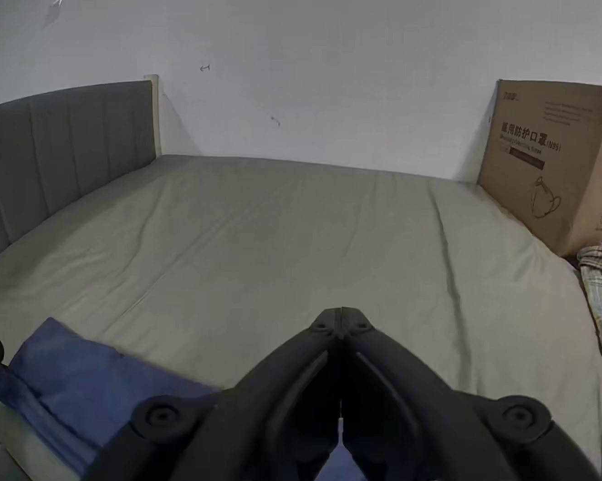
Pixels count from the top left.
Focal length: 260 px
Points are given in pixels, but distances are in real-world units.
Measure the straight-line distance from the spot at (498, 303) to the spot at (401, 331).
approx. 20.6 centimeters
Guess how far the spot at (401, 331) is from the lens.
approx. 33.4 centimeters
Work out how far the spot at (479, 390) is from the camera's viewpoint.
approx. 23.7 centimeters
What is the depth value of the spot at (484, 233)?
approx. 57.0 centimeters
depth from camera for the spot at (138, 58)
approx. 87.9 centimeters
